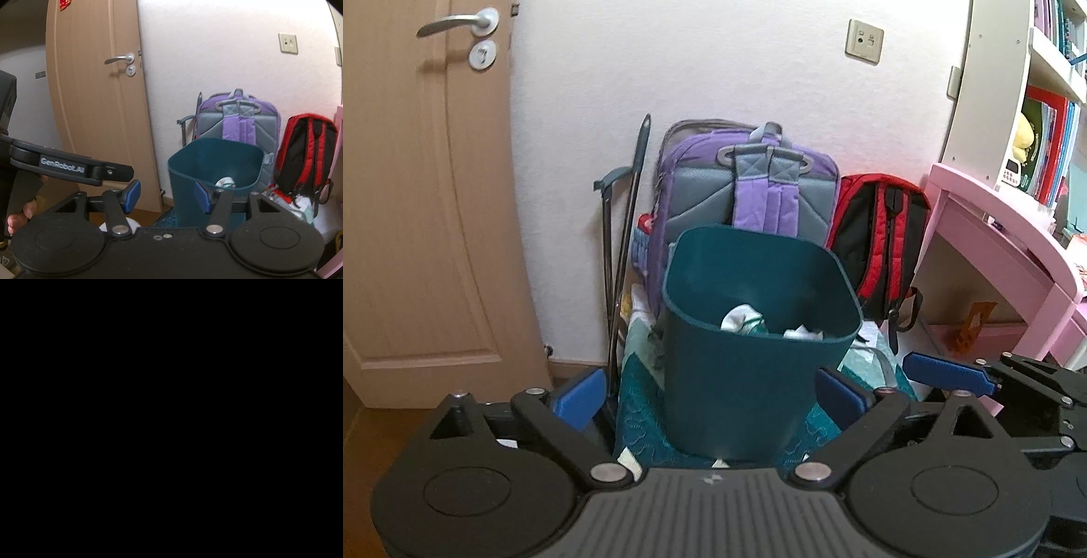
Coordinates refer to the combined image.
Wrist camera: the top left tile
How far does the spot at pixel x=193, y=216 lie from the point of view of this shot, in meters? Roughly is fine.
0.37 m
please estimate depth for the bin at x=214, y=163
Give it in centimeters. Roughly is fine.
51 cm
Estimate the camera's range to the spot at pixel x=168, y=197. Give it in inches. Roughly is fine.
44 in
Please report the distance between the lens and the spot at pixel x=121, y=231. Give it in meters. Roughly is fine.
0.05 m
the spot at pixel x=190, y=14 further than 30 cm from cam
yes
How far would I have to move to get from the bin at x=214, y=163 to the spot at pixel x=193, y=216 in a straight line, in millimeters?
207 mm
